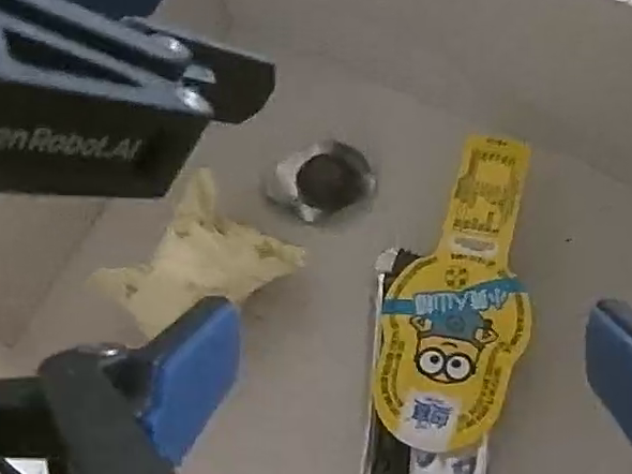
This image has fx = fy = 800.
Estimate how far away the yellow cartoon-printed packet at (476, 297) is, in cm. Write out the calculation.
True size ≈ 5.0 cm
Opposite edges: (397, 277), (530, 312)
Size in pixels = sqrt((530 - 397)^2 + (312 - 277)^2) = 138 px
Depth = focal length * true size / size in pixels = 800 * 5.0 / 138 = 29.0 cm
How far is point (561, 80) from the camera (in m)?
0.287
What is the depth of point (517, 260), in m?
0.314
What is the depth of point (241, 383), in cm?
30.9
